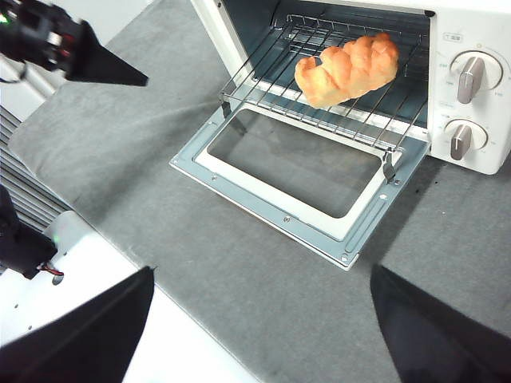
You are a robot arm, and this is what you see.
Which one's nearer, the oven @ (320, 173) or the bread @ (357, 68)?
The closer one is the bread.
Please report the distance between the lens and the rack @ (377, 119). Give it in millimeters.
Maybe 407 mm.
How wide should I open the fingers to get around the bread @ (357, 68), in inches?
Best guess: 2.1 in.
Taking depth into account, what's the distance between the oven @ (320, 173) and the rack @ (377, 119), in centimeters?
About 9.6 cm.
